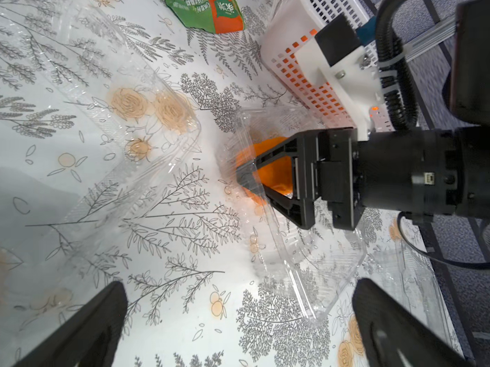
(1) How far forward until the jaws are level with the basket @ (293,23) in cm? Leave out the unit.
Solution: 26.1
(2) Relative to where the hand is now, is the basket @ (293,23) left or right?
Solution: right
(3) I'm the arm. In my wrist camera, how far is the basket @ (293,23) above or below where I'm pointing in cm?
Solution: 9.4 up
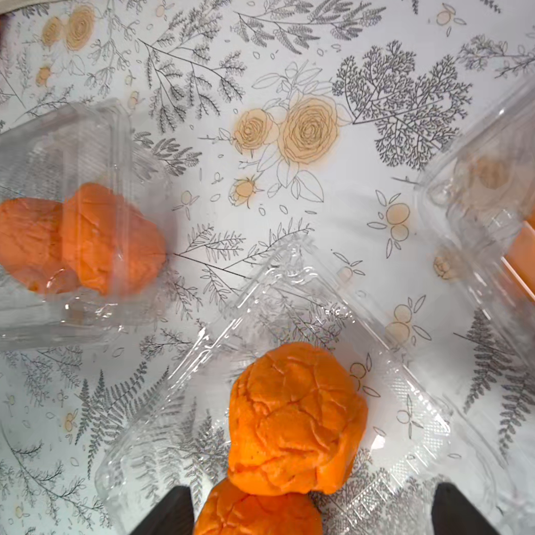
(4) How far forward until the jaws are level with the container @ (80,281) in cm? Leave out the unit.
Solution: 13.5
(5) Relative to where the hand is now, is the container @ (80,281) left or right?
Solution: left
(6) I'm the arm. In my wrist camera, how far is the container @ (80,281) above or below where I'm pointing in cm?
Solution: 0.6 up
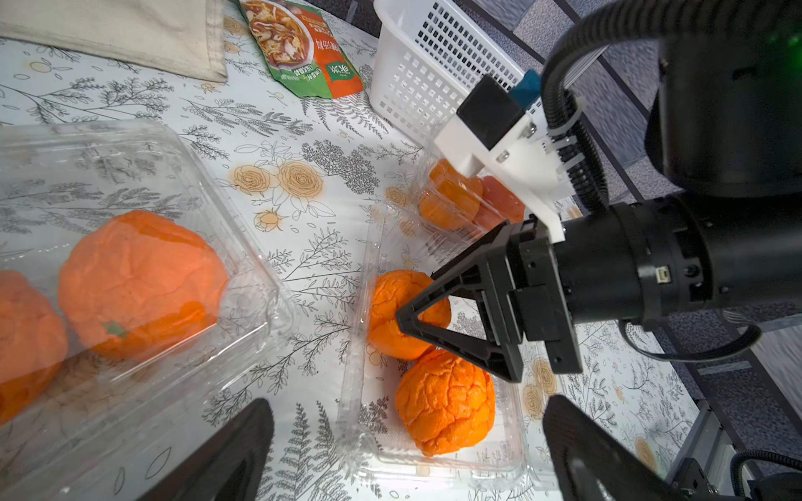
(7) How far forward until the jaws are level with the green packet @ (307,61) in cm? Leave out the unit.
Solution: 32.9
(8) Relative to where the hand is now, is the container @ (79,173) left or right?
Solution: left
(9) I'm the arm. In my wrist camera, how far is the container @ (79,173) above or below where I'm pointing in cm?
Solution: 4.9 up
